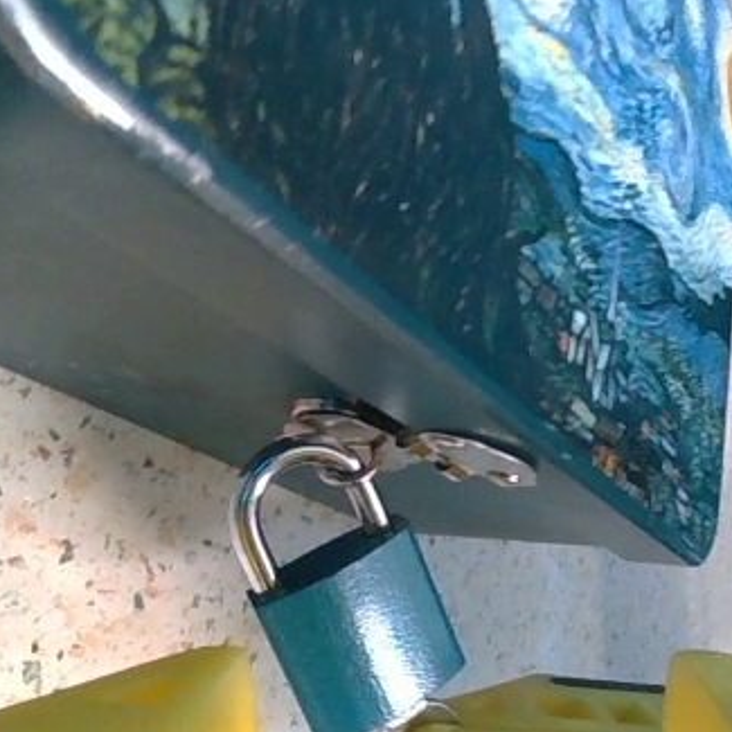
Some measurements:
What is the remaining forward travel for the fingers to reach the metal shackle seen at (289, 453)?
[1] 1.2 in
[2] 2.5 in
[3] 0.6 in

[1] 1.2 in

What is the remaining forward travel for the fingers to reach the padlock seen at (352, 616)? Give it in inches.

0.8 in.

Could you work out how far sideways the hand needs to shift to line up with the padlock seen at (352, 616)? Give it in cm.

Left by 1.4 cm.

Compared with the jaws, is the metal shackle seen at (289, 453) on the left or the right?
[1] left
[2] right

[1] left

